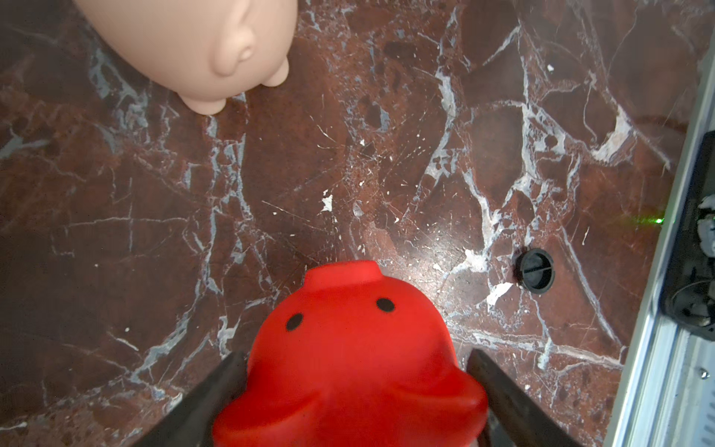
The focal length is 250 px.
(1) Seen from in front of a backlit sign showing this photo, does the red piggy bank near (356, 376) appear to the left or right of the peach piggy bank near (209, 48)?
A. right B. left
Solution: A. right
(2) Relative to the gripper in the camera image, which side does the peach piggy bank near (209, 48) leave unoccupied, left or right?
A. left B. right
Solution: B. right
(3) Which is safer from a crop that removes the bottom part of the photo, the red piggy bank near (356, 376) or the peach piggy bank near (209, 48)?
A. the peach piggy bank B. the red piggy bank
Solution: A. the peach piggy bank
